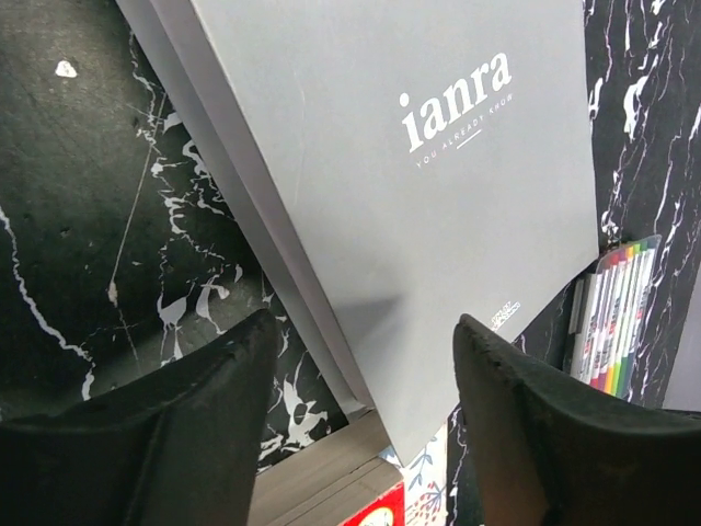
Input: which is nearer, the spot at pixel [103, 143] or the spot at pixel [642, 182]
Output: the spot at pixel [103, 143]
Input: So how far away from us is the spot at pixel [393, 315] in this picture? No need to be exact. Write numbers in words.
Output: sixteen centimetres
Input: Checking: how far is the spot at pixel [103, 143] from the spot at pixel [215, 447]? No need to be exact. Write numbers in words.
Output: nine centimetres
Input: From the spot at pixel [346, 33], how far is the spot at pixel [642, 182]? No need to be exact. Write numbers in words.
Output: thirty-two centimetres
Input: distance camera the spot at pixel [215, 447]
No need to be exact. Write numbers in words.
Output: ten centimetres
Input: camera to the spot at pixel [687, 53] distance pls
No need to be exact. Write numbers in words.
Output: thirty-three centimetres
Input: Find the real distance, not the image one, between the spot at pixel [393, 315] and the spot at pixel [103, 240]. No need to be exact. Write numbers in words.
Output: nine centimetres
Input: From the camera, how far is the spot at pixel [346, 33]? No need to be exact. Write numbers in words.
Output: twelve centimetres
